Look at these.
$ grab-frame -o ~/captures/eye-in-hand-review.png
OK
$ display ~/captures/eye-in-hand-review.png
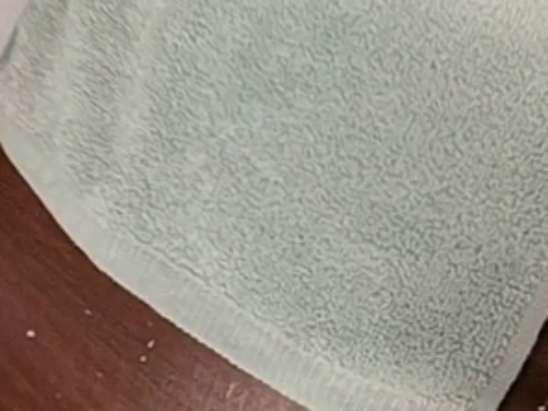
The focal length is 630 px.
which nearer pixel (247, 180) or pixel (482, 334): pixel (482, 334)
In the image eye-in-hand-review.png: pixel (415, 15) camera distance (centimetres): 15.2
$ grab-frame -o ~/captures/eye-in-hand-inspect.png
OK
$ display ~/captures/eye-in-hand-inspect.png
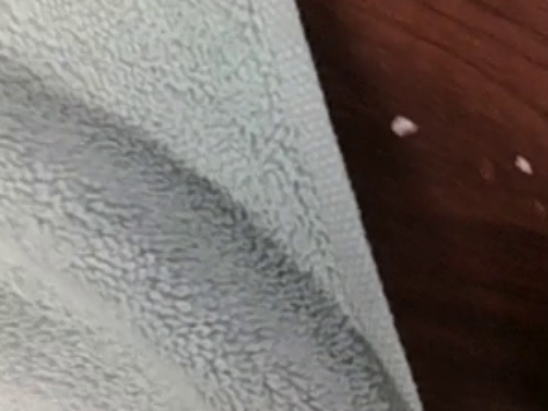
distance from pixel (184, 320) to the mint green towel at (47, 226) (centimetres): 2.4
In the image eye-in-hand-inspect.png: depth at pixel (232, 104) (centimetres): 8.5
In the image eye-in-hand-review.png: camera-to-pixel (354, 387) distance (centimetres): 15.0
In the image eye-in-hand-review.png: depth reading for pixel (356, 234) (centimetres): 15.6
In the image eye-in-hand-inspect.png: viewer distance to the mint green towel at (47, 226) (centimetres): 8.7
